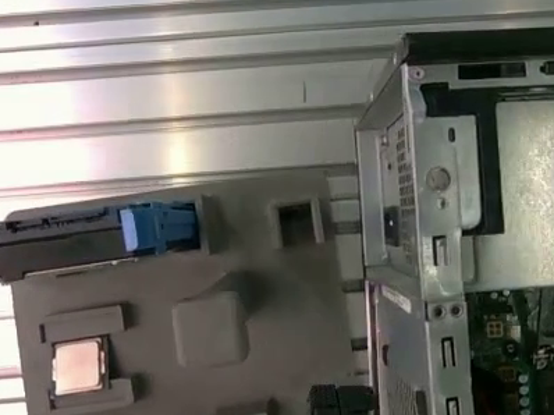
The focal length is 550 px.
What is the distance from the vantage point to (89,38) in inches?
15.18

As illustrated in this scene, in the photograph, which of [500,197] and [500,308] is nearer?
[500,197]

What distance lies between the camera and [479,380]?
352mm

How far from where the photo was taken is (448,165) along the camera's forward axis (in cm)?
20.6

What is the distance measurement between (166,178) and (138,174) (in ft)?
0.063

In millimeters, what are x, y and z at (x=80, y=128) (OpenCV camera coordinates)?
(-135, -54, 384)

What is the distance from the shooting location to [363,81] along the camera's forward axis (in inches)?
14.93

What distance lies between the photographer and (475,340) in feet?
1.158

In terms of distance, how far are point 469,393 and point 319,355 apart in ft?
0.564

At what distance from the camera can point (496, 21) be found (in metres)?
0.378

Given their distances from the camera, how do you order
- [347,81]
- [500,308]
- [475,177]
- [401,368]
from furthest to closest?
1. [347,81]
2. [500,308]
3. [401,368]
4. [475,177]

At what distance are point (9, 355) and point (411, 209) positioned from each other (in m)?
0.301

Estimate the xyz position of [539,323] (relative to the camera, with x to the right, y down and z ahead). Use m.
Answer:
(0.169, 0.075, 0.348)

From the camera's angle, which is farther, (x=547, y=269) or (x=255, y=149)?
(x=255, y=149)

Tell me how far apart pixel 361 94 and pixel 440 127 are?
17.9cm

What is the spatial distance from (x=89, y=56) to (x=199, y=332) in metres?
0.239

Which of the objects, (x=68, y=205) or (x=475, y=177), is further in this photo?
(x=68, y=205)

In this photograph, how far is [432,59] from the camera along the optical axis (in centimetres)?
20.9

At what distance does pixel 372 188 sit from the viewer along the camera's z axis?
36.5cm

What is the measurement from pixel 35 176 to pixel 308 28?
8.39 inches

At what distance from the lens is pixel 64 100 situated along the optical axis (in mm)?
385

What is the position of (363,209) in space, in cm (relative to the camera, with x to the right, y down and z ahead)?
(5.8, 0.1, 36.7)

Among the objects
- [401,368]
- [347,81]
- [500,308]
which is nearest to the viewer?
[401,368]
